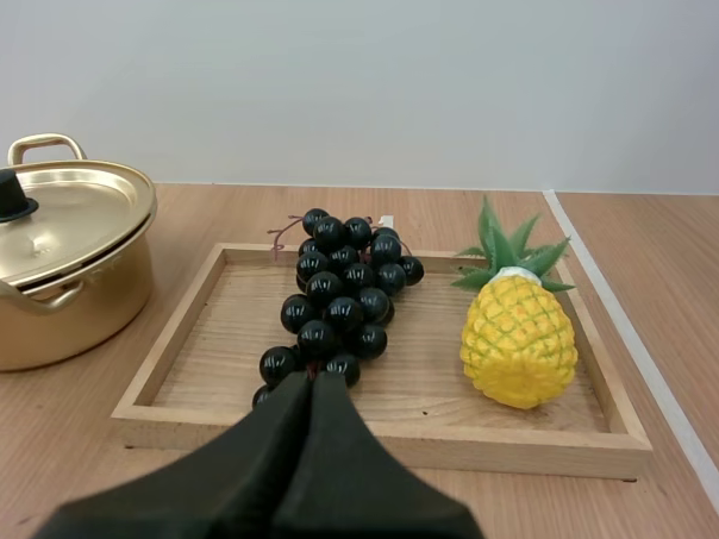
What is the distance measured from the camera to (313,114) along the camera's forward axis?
43.9cm

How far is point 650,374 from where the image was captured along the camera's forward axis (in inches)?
10.77

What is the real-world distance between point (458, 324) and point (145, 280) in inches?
8.63

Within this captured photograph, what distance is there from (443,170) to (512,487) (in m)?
0.318

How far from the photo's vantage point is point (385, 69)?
1.341 ft

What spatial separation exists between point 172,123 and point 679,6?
17.93 inches

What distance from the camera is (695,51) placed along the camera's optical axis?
37.8cm

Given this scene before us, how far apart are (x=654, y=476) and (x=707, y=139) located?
35.0 cm

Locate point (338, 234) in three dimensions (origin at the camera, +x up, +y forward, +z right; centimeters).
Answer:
(2.2, 29.9, -1.3)

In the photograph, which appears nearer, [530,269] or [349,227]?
[530,269]

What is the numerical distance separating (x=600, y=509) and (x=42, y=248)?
1.069ft

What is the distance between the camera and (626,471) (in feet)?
0.718

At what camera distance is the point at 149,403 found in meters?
0.251

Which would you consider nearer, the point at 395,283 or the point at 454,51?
the point at 395,283

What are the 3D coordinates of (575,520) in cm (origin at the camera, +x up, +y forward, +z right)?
(-11.5, 20.7, 9.9)

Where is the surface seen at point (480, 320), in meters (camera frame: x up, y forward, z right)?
(-0.026, 0.232, 0.061)

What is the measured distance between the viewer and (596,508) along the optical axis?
0.692 feet

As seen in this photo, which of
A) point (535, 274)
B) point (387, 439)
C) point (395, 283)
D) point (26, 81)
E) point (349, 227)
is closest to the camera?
point (387, 439)

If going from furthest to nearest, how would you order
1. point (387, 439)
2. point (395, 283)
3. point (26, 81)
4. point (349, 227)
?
1. point (26, 81)
2. point (349, 227)
3. point (395, 283)
4. point (387, 439)

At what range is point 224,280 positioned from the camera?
1.125 ft

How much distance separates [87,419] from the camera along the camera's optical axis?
25.8 cm

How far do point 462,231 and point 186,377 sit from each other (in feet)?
0.840
